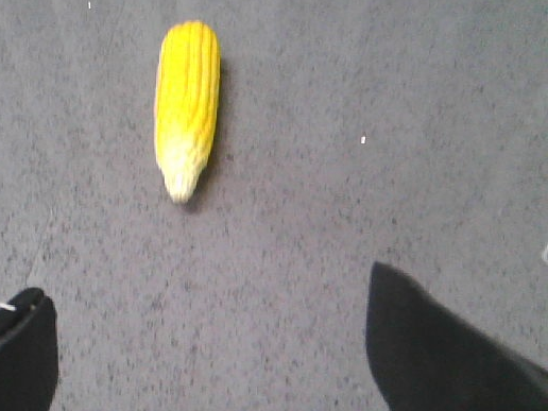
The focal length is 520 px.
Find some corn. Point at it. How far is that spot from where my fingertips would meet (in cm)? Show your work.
Where the fingertips would meet: at (218, 322), depth ≈ 11.7 cm
Corn: at (188, 76), depth ≈ 39.7 cm
Ahead = object depth − fingertip depth = 39.7 − 11.7 = 28.0 cm
Right of the fingertips ≈ -1.5 cm
Down from the fingertips ≈ -10.9 cm
Distance = √(ahead² + right² + down²) = √(28.0² + (-1.5)² + (-10.9)²) = 30.1 cm
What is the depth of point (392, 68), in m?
0.47
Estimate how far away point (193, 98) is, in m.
0.38
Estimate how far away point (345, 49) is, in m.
0.49
